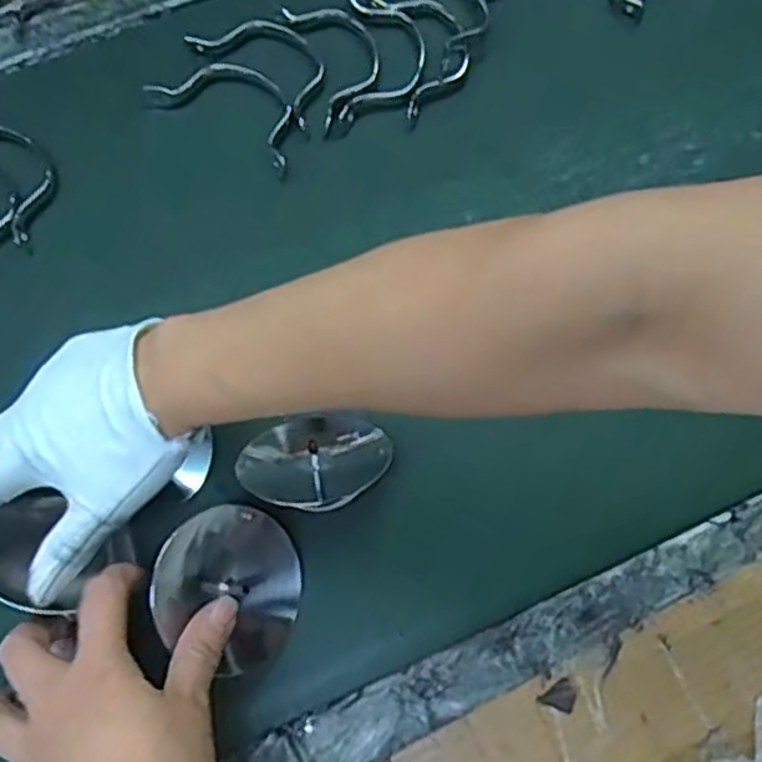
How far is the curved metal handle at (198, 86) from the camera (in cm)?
55.4
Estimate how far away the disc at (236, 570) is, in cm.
41.9
